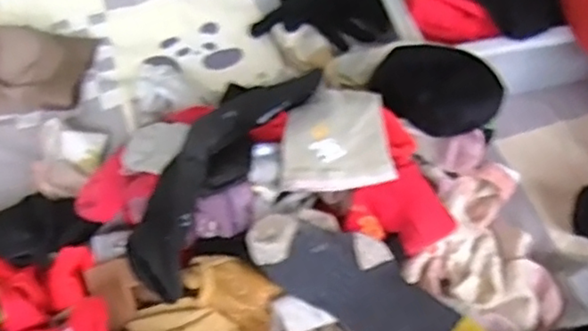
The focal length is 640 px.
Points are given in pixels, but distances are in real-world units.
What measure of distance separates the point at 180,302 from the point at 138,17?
44.3 centimetres

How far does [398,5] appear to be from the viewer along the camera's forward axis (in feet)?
2.147

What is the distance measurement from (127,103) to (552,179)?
46.3 centimetres

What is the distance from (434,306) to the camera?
490 mm

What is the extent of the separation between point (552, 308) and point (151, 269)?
334 mm

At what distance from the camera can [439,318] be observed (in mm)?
488

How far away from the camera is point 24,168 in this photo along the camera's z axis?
689 millimetres

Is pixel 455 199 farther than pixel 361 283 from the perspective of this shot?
Yes

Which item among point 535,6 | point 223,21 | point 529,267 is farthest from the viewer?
point 223,21

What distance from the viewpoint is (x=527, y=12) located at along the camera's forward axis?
0.619 m

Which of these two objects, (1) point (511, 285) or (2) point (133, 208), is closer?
(1) point (511, 285)

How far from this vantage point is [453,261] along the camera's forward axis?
54.3 cm

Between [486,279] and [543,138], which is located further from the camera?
[543,138]

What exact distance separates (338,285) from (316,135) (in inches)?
5.03

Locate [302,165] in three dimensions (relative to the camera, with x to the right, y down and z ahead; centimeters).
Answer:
(0.7, 0.0, 53.5)

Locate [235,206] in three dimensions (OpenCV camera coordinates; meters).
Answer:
(-0.048, 0.034, 0.526)

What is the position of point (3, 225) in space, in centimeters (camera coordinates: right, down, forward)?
(-26.0, 5.3, 57.4)

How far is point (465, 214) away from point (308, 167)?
153 millimetres

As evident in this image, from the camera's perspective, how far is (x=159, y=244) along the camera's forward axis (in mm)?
509

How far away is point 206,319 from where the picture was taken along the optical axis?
0.501 meters

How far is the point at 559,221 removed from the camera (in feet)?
1.998

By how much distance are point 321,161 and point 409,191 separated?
79 mm

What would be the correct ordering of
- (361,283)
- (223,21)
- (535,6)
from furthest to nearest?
1. (223,21)
2. (535,6)
3. (361,283)
